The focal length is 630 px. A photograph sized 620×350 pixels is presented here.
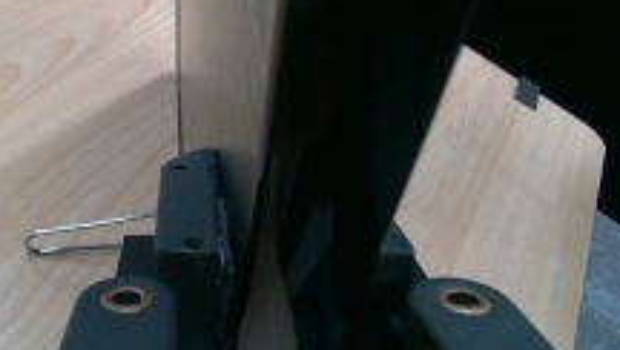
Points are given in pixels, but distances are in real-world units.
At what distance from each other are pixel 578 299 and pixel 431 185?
0.369ft

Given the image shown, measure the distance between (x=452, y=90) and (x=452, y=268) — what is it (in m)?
0.203

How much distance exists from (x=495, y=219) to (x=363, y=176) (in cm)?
39.7

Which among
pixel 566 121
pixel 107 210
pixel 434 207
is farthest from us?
pixel 566 121

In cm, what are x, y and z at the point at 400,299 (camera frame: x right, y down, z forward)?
(1.1, 1.6, 8.5)

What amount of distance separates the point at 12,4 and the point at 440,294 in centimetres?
37.0

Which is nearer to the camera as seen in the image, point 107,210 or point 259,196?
point 259,196

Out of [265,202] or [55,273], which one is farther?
[55,273]

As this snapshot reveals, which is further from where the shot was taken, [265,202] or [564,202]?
[564,202]

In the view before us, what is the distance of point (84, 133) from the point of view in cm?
32.3

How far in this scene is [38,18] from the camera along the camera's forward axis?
37.0 centimetres

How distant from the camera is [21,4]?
14.60 inches

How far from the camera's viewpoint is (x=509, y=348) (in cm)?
7.1

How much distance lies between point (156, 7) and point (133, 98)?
0.108 metres

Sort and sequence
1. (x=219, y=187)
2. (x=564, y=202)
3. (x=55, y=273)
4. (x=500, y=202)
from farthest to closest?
(x=564, y=202)
(x=500, y=202)
(x=55, y=273)
(x=219, y=187)

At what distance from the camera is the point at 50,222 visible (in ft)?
0.904

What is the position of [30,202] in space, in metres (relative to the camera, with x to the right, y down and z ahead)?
(-0.132, 0.013, 0.277)

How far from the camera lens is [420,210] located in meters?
0.413

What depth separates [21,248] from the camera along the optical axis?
259 millimetres

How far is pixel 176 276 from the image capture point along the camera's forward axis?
81 mm

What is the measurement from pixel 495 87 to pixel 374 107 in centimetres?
55.0

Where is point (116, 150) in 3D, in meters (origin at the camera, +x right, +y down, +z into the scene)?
(-0.104, -0.013, 0.326)

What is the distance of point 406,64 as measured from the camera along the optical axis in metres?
0.057
